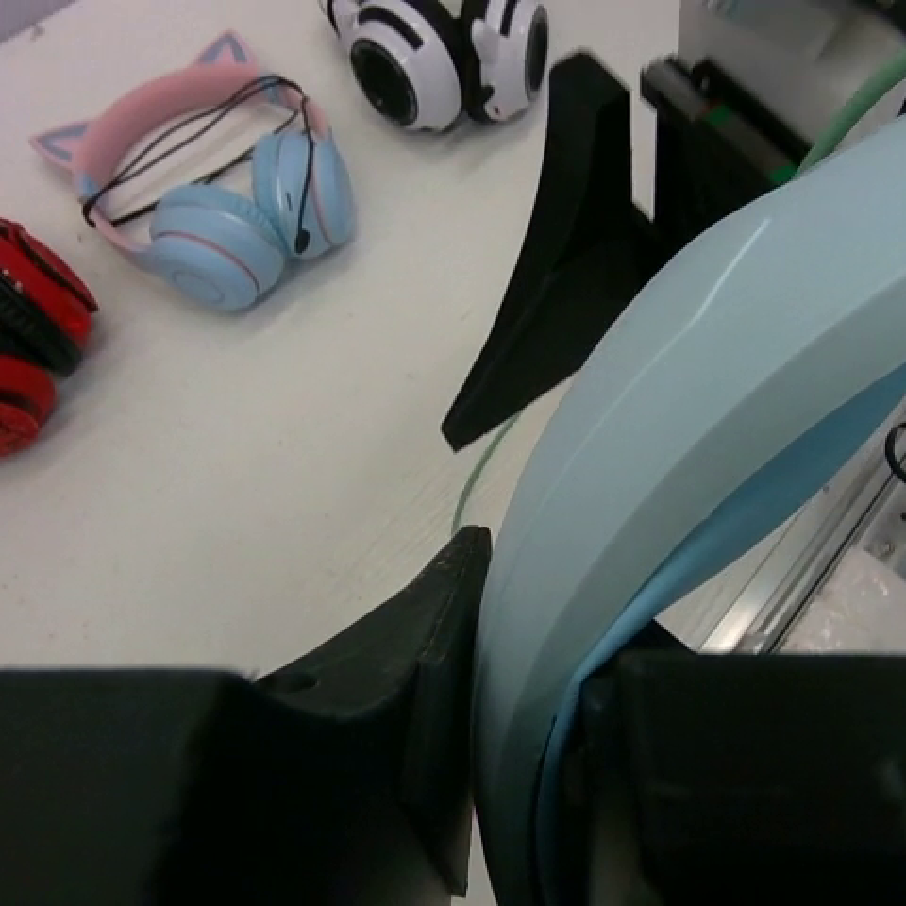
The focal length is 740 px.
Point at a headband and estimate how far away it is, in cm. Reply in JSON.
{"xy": [87, 150], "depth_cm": 51.4}
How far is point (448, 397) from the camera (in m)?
0.513
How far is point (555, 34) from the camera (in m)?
0.638
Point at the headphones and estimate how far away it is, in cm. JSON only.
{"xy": [29, 331], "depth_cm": 42.7}
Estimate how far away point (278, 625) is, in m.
0.450
